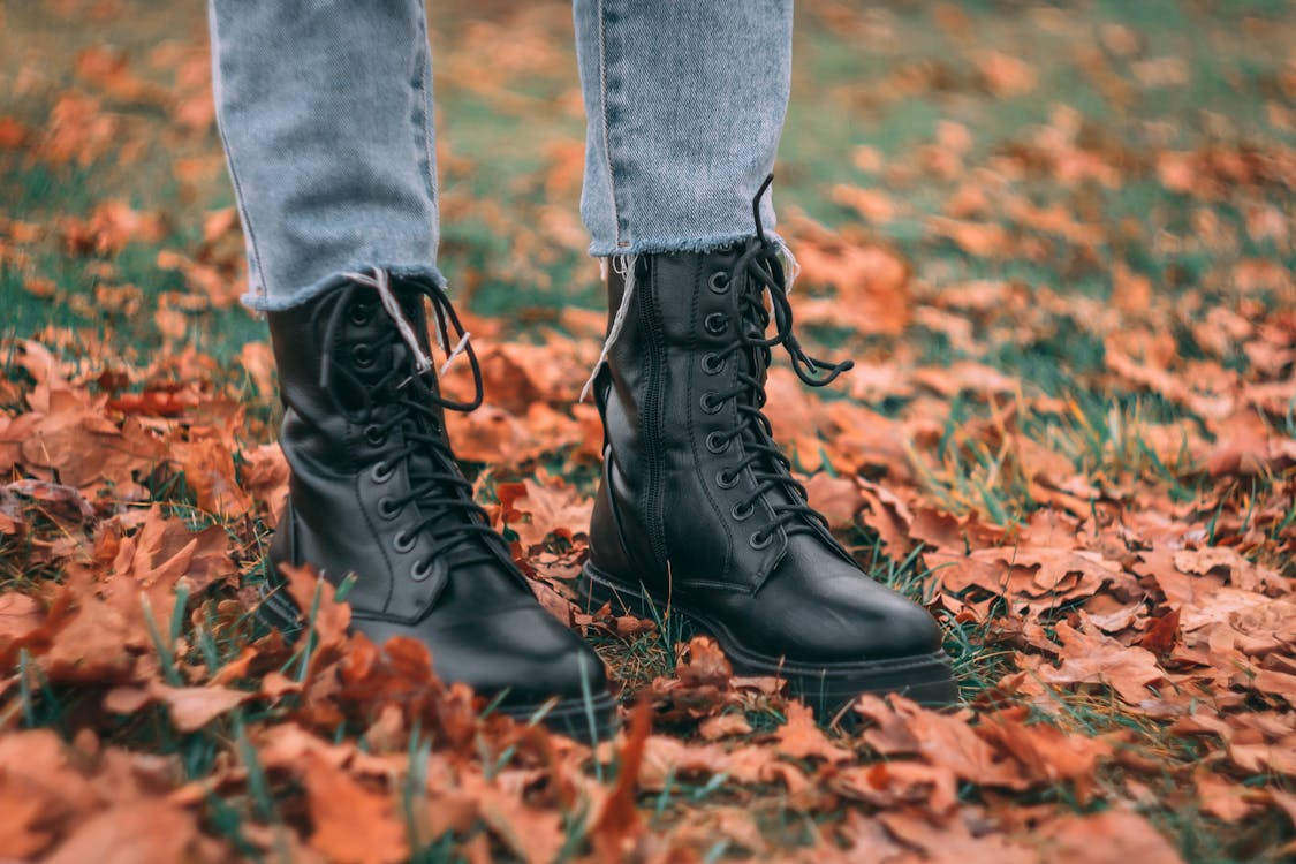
I'd like to know the width of the boot shaft @ (692, 425). (Unit: m)
0.095 m
longest dimension the black leather boot @ (734, 491)
(Unit: m)
0.286 m
camera to the black leather boot @ (734, 491) distance pls
(Unit: m)
0.785 m
Can you tell how far the denim cuff @ (335, 282) is from the camera (m)?
0.723 m
Give an estimate of the overall length of the boot shaft @ (692, 425). (Unit: m)
0.194 m
